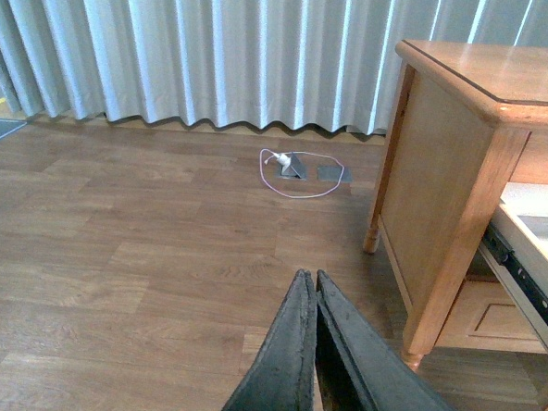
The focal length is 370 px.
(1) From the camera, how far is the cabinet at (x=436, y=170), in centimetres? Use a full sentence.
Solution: Looking through the camera, the cabinet at (x=436, y=170) is about 54.5 centimetres away.
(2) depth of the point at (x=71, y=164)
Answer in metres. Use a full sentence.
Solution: The range from the camera to the point at (x=71, y=164) is 1.321 metres.
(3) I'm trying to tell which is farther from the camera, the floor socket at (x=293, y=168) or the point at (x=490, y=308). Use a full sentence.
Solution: When the floor socket at (x=293, y=168) and the point at (x=490, y=308) are compared by camera distance, the farther is the floor socket at (x=293, y=168).
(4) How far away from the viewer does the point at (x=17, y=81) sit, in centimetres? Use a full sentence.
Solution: From the viewpoint of this photo, the point at (x=17, y=81) is 152.6 centimetres away.
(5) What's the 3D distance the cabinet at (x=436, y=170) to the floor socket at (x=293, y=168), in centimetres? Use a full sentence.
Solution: The direct distance between the cabinet at (x=436, y=170) and the floor socket at (x=293, y=168) works out to 83.4 centimetres.
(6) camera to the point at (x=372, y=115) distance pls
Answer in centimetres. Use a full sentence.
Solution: Looking through the camera, the point at (x=372, y=115) is about 151.3 centimetres away.
